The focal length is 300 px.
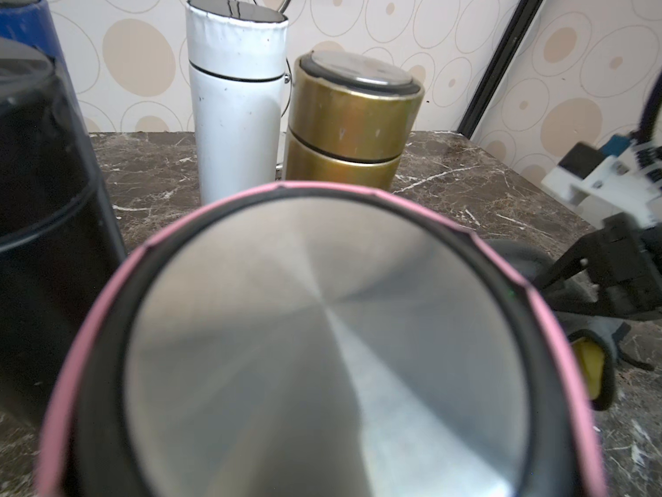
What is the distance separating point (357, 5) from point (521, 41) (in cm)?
40.5

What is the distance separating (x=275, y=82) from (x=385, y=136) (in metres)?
0.098

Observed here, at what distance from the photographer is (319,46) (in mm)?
557

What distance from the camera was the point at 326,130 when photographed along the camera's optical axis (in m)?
0.131

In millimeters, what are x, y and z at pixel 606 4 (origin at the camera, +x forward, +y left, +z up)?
(570, -488, 409)

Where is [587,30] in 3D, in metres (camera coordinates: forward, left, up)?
(0.600, -0.480, 0.387)

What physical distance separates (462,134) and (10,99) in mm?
917

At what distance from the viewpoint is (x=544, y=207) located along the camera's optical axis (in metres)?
0.586

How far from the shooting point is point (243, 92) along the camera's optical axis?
0.177 metres

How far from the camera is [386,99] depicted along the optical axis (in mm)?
123

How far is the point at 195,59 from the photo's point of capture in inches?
6.70

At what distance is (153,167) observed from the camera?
417mm

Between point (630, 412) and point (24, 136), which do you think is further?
point (630, 412)

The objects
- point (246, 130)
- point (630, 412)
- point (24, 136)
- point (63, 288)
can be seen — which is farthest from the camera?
point (630, 412)

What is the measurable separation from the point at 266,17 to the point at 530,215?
1.784 feet

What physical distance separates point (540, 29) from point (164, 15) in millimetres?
747

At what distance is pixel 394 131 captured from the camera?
0.442 ft

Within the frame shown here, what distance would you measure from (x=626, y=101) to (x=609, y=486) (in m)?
0.598

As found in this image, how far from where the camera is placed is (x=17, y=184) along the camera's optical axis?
6.3 cm

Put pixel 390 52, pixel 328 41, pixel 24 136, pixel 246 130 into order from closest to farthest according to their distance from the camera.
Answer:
pixel 24 136 → pixel 246 130 → pixel 328 41 → pixel 390 52

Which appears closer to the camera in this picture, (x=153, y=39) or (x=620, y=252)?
(x=620, y=252)

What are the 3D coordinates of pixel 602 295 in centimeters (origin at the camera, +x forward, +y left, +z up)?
(24.8, -20.6, -3.3)

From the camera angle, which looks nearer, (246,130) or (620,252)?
(246,130)
